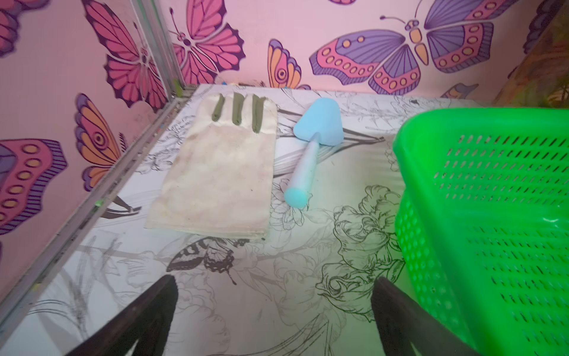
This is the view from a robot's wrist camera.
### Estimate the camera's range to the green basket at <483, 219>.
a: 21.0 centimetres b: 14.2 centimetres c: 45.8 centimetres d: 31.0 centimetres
a: 21.0 centimetres

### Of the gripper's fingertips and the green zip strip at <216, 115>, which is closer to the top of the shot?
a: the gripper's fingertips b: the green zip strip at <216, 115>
b: the green zip strip at <216, 115>

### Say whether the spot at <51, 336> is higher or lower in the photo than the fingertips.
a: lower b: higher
a: lower

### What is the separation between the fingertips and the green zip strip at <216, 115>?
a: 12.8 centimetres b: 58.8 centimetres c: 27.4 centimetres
c: 27.4 centimetres

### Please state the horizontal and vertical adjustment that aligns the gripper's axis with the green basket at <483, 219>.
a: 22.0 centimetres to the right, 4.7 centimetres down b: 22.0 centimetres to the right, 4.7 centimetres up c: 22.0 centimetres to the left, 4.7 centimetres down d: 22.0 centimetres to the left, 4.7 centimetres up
a: 22.0 centimetres to the right, 4.7 centimetres down

